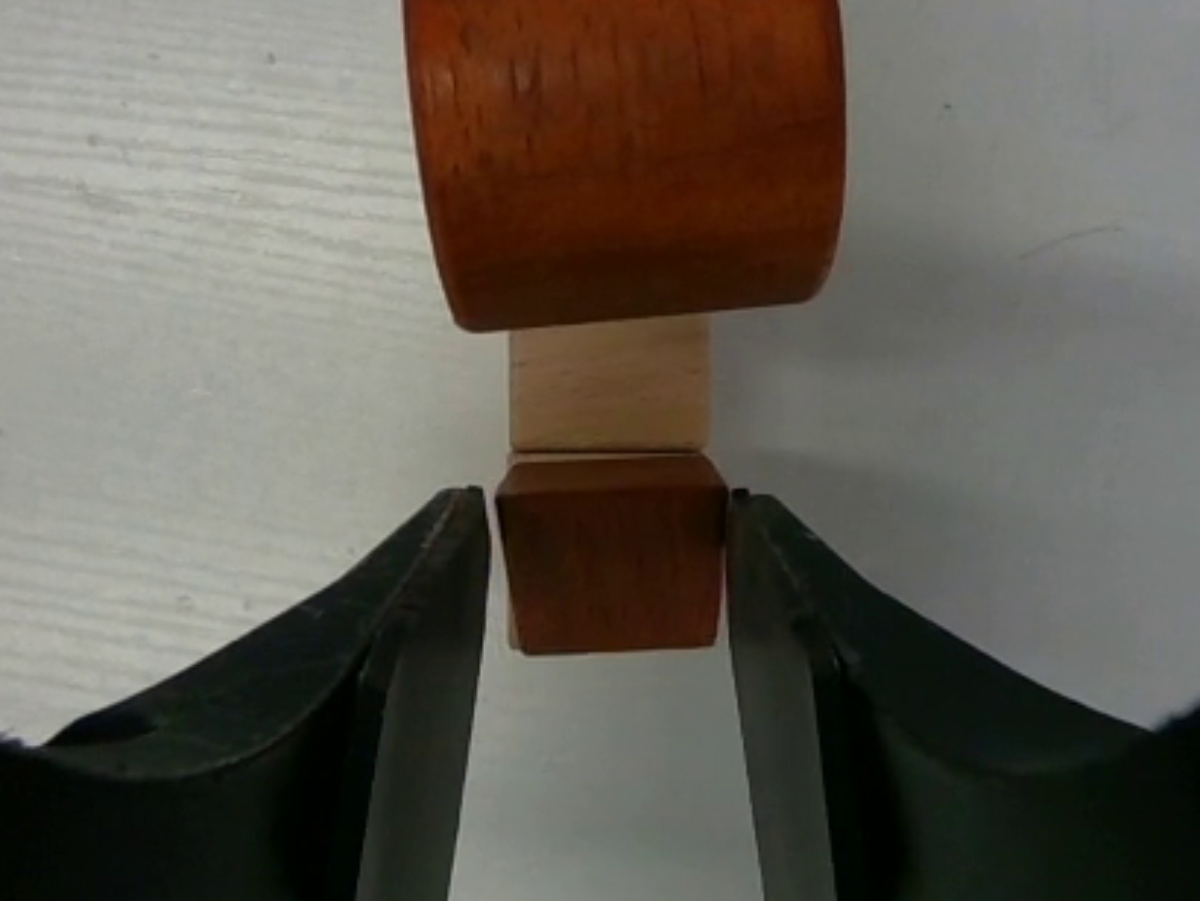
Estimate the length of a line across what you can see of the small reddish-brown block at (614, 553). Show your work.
Actual size ≈ 2.7 cm
Endpoints: (611, 460), (618, 650)
Size in pixels = √((618 - 611)² + (650 - 460)²) = 190 px
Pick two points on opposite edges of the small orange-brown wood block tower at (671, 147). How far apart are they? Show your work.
Actual size ≈ 3.0 cm
Endpoints: (419, 158), (843, 140)
Size in pixels = √((843 - 419)² + (158 - 140)²) = 424 px
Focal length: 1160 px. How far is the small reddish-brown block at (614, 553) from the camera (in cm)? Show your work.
Depth = focal length · actual size / size in pixels = 1160 · 2.7 / 190 = 16.5 cm
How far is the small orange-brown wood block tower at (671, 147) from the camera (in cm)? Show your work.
Depth = focal length · actual size / size in pixels = 1160 · 3.0 / 424 = 8.2 cm
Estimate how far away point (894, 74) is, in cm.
19.8
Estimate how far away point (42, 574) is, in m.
0.20
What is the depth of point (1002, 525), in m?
0.20
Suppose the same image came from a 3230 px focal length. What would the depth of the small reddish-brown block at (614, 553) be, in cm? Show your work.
Depth = focal length · actual size / size in pixels = 3230 · 2.7 / 190 = 45.9 cm
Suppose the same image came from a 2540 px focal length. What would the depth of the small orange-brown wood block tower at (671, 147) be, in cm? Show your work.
Depth = focal length · actual size / size in pixels = 2540 · 3.0 / 424 = 18.0 cm
